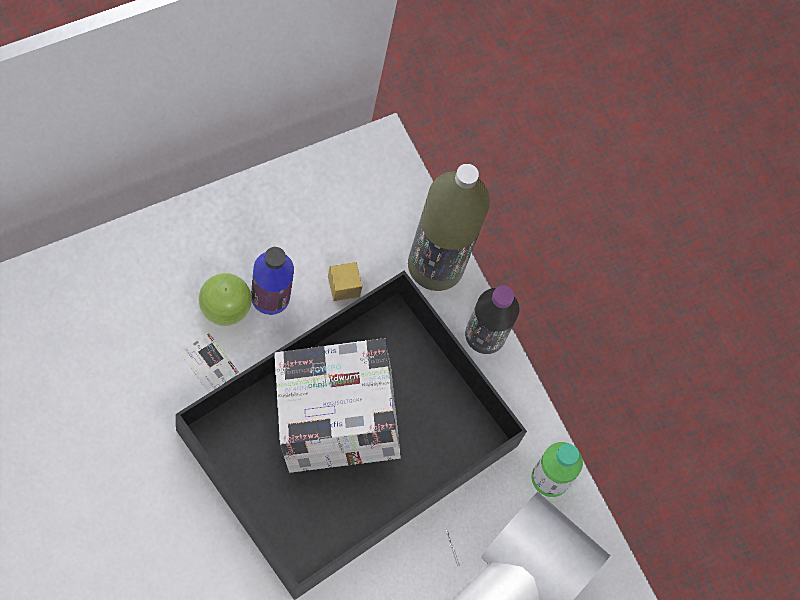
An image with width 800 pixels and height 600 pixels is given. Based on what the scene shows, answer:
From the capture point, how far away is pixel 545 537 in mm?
1852

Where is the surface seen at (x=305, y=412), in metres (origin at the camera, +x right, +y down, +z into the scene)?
(-0.131, 0.156, 2.272)

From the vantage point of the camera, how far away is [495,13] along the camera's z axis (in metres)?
3.540

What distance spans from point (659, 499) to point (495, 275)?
550 millimetres

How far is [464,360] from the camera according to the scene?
2.399 metres

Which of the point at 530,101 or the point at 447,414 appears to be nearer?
the point at 447,414

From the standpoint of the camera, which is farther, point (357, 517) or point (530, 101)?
point (530, 101)

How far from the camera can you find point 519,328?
3.268m

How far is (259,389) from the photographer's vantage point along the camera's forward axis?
2402mm

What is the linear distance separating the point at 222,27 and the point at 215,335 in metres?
0.458

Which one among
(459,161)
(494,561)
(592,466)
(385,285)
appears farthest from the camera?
(459,161)

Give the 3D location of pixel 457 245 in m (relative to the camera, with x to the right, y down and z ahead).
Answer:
(0.082, -0.078, 2.344)

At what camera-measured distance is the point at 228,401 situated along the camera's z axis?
2.390 meters

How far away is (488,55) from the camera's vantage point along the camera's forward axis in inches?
137.73

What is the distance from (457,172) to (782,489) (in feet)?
4.272

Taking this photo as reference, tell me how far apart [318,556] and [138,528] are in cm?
25.6

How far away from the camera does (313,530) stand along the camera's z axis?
2.332 meters
